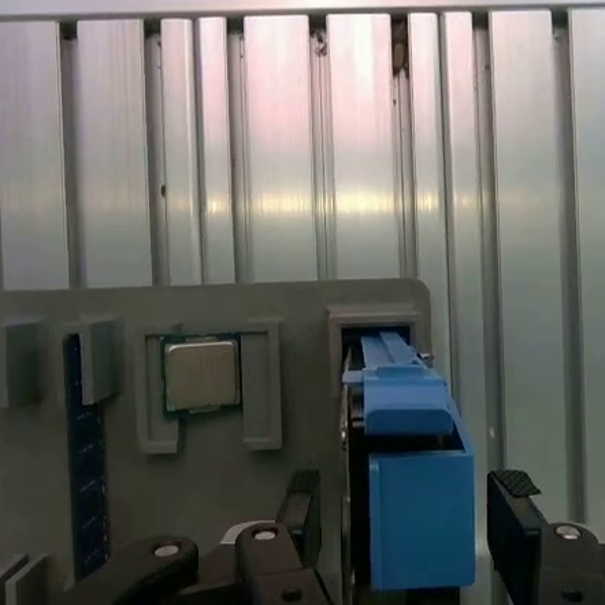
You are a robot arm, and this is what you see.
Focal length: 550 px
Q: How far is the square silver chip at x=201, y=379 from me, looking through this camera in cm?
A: ~24.5 cm.
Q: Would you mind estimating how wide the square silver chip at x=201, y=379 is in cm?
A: ~3.2 cm.
